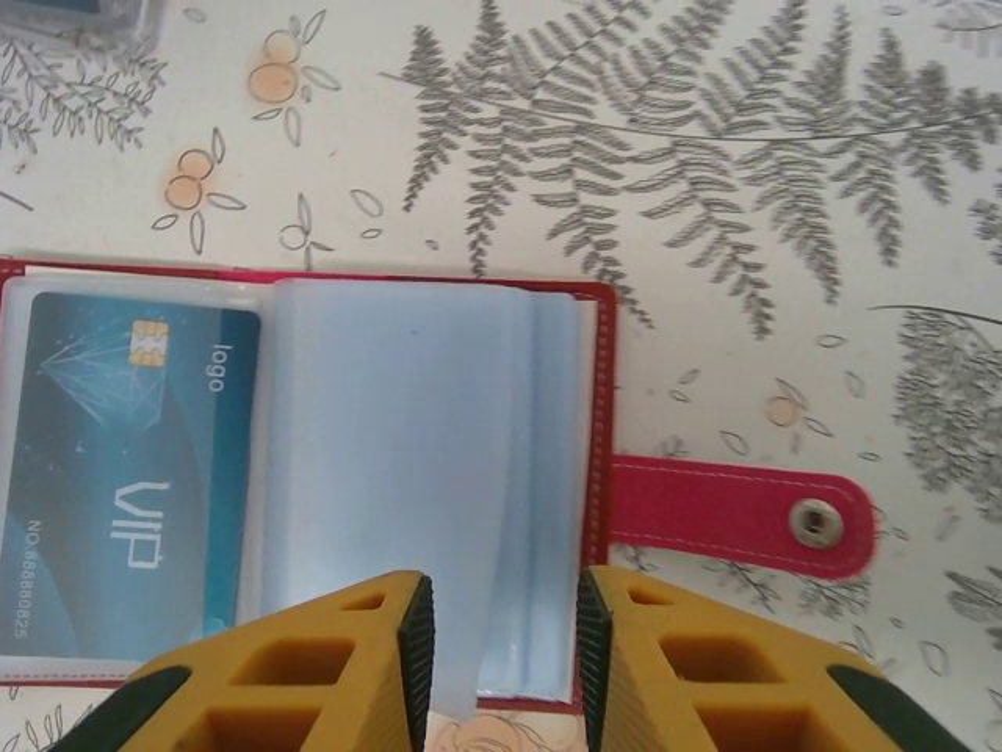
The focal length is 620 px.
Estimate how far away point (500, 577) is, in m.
0.15
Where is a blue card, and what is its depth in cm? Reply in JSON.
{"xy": [133, 470], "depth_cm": 14.8}
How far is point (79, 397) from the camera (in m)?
0.15
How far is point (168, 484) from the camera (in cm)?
14.8
